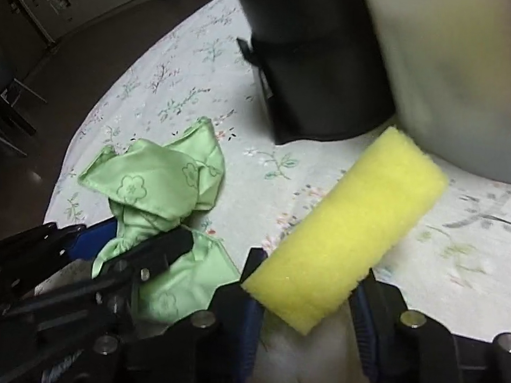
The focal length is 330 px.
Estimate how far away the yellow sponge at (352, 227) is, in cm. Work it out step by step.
Physical size: about 6.5 cm
Endpoints: (274, 313), (422, 152)
Size in the image = sqrt((422 - 274)^2 + (313 - 152)^2) = 219 px
Depth = focal length * physical size / size in the image = 330 * 6.5 / 219 = 9.8 cm
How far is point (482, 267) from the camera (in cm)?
12.5
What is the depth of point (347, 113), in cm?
17.8
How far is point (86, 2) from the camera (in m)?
2.626
